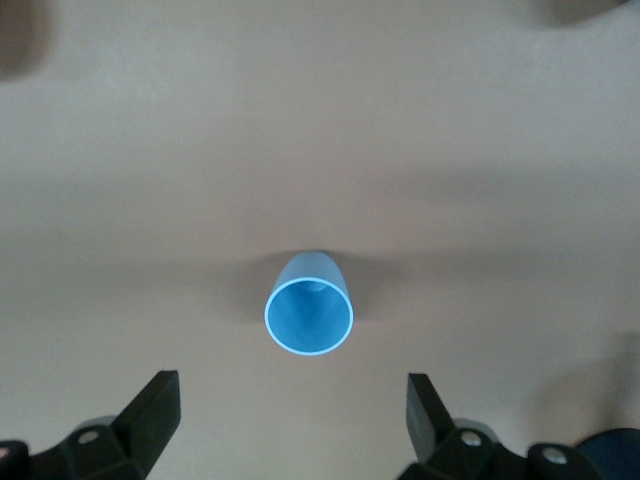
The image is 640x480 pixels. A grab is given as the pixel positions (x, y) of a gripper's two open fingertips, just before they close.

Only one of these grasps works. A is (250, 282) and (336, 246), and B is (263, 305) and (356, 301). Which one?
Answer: B

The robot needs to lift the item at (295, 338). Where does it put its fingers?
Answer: [[262, 299], [356, 305]]

